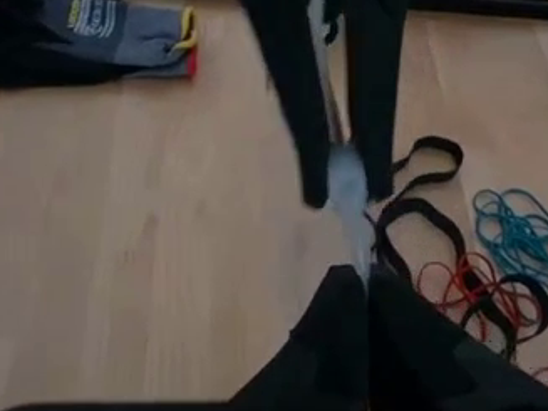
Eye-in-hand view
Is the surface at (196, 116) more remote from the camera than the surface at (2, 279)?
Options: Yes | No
Yes
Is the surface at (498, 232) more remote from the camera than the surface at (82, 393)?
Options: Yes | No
Yes
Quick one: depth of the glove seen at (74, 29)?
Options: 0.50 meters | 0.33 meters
0.50 meters
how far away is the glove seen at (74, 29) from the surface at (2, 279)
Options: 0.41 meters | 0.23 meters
0.23 meters
